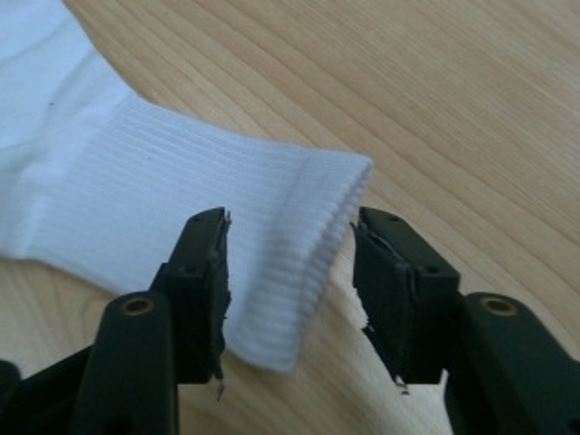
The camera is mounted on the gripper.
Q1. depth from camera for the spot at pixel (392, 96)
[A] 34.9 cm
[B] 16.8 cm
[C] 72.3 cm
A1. [B]

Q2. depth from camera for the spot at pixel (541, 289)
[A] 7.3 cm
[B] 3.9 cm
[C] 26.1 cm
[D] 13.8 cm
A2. [D]

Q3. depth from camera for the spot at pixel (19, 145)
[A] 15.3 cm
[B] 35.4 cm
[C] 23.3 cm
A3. [A]

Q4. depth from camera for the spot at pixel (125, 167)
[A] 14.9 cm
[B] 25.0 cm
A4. [A]

